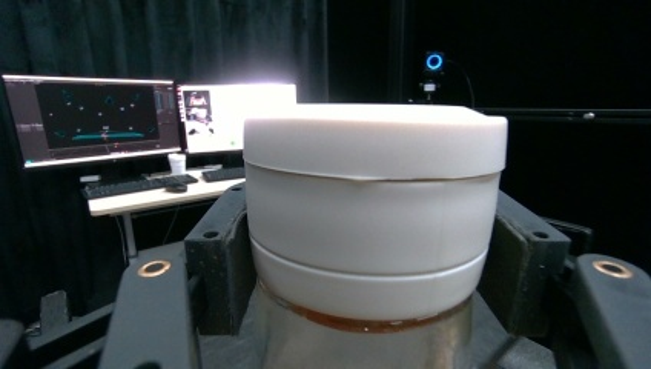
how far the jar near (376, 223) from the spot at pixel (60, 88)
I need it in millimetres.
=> The jar near (376, 223) and the spot at pixel (60, 88) are 1670 millimetres apart.
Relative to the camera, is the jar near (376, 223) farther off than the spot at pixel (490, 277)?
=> No.
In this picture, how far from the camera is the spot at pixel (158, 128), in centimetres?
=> Looking through the camera, the spot at pixel (158, 128) is about 154.7 centimetres away.
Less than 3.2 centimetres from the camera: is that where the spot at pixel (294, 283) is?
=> No.
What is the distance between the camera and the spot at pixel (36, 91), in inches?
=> The spot at pixel (36, 91) sits 49.4 inches from the camera.
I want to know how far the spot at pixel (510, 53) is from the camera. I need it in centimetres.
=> Along the camera's viewing axis, the spot at pixel (510, 53) is 111.7 centimetres out.
